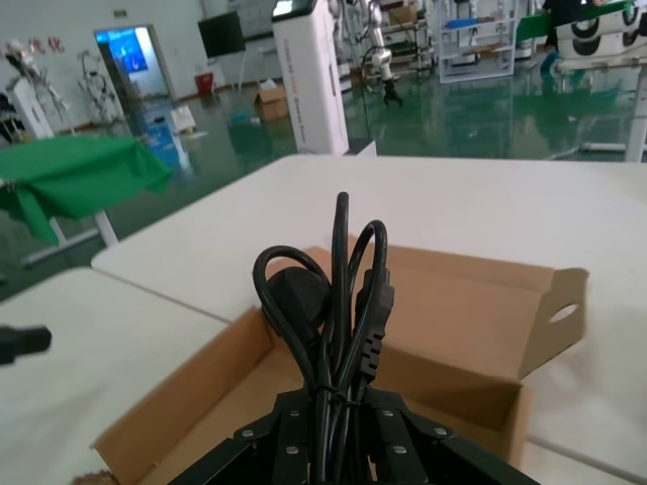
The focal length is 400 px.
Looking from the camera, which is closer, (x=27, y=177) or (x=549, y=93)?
(x=27, y=177)

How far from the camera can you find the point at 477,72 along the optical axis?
483.7 cm

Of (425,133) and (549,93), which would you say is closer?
(425,133)

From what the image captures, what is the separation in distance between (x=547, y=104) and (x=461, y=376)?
12.919 ft

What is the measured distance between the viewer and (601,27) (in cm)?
140.6

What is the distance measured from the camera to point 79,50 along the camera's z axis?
530.4 centimetres

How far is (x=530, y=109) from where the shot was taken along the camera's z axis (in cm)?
341.2

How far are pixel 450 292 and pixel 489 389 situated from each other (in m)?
0.15

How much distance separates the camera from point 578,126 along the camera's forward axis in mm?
2824

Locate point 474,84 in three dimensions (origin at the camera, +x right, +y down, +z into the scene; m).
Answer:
(1.796, -1.928, 4.731)

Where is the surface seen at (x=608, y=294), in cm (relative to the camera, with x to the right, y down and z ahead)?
(27.6, 4.9, 38.2)

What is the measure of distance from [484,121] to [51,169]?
310.7cm

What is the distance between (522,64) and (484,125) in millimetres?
2583

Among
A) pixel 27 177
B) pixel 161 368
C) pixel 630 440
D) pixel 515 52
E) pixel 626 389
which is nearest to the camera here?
pixel 630 440

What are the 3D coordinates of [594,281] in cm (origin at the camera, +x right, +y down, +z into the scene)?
(27.7, 3.8, 40.3)

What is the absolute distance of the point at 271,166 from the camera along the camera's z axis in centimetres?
96.9

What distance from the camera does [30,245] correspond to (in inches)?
110.12

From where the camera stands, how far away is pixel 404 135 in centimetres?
334.7

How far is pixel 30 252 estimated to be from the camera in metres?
2.68

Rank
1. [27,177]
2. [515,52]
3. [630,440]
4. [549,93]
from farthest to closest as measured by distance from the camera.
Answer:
[515,52] → [549,93] → [27,177] → [630,440]

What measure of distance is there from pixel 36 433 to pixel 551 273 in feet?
1.72

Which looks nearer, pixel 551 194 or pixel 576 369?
pixel 576 369

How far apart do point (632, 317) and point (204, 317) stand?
0.43 m
